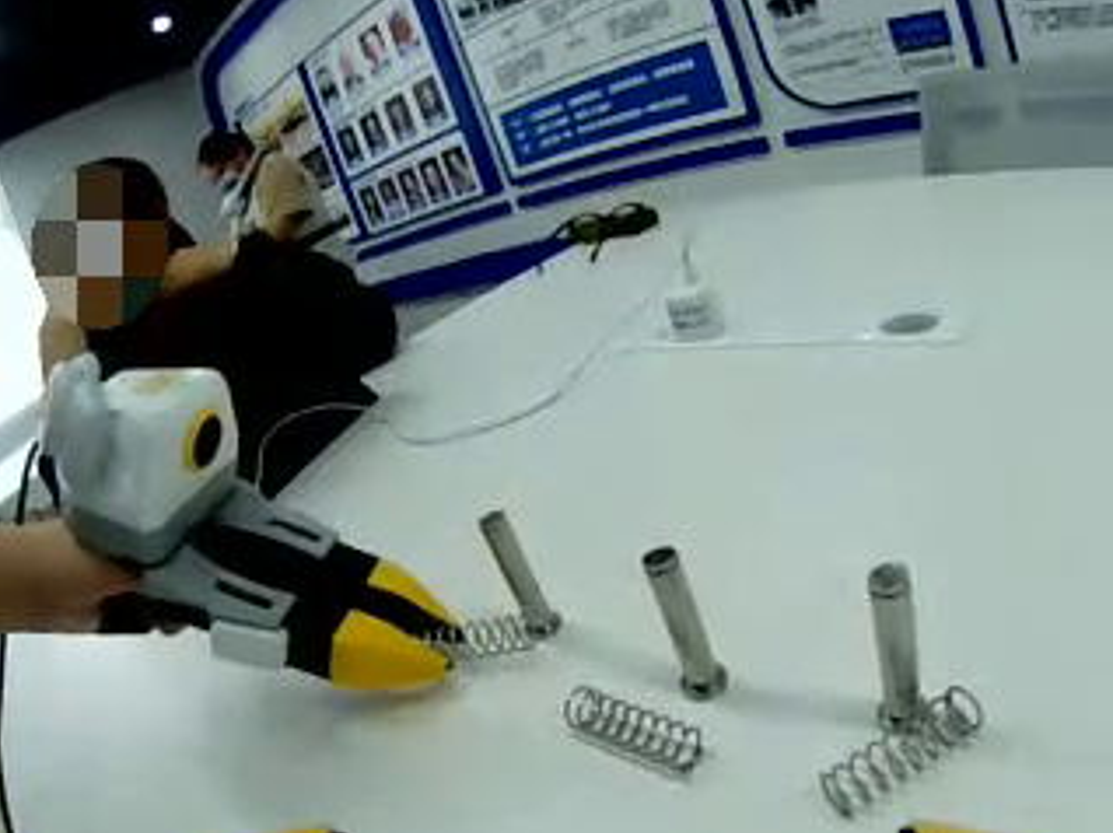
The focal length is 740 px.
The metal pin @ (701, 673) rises 6 cm from the work surface.
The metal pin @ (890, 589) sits 18 cm from the camera.
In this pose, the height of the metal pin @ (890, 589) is 6 cm.
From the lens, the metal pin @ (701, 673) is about 25 cm away.
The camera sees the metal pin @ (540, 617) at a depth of 31 cm.
